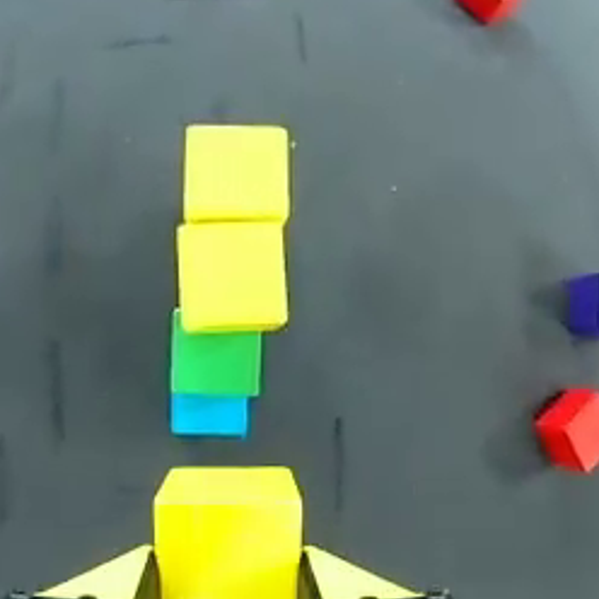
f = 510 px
- If the image were flipped left-to-right, on which side of the red cube seen at (x=576, y=428) would the green cube seen at (x=211, y=363) be, right or left?
= right
- Spin the picture half a turn in its own plane. Which side of the yellow cube seen at (x=228, y=520) is the red cube seen at (x=576, y=428) on then, left or right?
= left
